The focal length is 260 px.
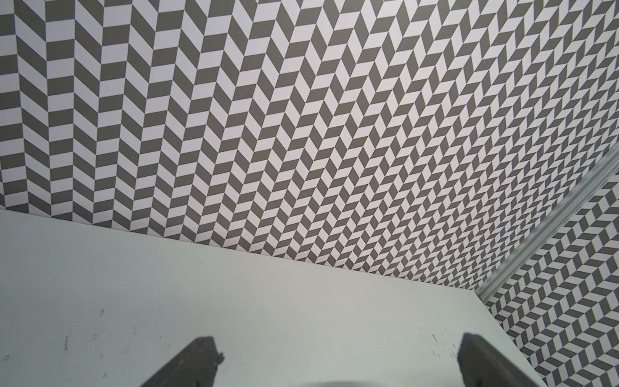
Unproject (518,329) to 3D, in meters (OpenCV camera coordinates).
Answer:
(0.619, 0.375, 0.715)

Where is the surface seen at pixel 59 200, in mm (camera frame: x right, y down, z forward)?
(-372, 11, 407)

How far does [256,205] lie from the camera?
19.10 inches

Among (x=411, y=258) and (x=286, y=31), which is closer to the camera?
(x=286, y=31)

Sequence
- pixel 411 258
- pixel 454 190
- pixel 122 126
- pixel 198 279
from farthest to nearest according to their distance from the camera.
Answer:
pixel 411 258
pixel 454 190
pixel 198 279
pixel 122 126

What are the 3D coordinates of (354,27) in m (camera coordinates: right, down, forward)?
(0.065, -0.217, 0.358)

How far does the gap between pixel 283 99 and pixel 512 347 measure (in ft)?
2.71

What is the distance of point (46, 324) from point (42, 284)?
0.06m

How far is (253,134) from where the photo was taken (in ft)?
1.36

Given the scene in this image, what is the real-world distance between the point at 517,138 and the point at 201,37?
1.991ft

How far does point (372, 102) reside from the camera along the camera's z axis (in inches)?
16.58

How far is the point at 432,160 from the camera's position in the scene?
509mm

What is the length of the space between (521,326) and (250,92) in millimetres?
928

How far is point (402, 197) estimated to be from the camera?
547 millimetres

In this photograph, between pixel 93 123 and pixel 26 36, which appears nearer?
pixel 26 36

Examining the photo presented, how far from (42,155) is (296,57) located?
369 mm

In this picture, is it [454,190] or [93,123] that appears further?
[454,190]

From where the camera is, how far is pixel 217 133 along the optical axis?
404 millimetres

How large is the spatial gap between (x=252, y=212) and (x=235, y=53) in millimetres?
253

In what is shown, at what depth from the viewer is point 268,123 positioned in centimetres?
40.9

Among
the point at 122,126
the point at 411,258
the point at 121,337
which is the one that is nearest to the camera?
the point at 121,337

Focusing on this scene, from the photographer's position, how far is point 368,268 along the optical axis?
641 mm

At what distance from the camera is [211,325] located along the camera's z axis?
0.39 meters
